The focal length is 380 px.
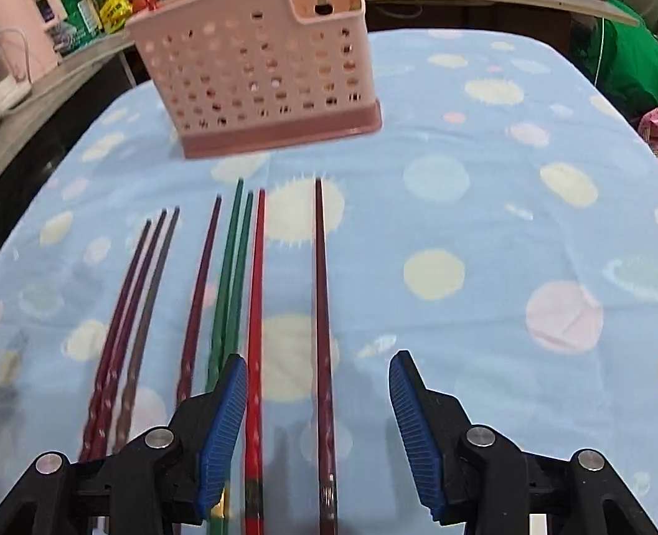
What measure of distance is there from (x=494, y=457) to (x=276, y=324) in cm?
15.8

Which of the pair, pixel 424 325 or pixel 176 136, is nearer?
pixel 424 325

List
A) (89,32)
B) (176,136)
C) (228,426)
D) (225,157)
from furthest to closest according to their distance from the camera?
(89,32)
(176,136)
(225,157)
(228,426)

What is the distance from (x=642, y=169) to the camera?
0.792 ft

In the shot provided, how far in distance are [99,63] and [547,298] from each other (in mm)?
709

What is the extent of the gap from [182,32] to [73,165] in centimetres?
27.0

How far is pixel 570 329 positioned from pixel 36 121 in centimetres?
62.6

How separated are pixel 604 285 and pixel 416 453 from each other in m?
0.18

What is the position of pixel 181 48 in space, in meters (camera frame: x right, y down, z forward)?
(-0.113, -0.170, 0.248)

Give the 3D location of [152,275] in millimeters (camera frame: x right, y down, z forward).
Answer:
(-123, 6, 250)

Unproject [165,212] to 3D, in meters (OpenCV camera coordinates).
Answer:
(-0.132, -0.044, 0.290)

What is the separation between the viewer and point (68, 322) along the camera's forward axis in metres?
0.24

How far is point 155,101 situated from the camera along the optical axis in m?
0.46

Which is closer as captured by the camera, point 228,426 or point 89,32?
point 228,426

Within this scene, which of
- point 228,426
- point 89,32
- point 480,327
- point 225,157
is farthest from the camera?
point 89,32

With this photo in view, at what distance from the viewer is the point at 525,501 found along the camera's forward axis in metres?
0.06

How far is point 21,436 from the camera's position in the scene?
18.2 cm

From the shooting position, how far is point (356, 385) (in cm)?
18.3

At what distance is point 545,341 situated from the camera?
0.18 metres

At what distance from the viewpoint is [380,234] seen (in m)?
0.24

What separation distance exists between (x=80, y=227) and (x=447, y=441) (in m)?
0.35

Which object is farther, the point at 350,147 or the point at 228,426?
the point at 350,147

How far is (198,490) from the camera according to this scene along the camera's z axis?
0.211 ft
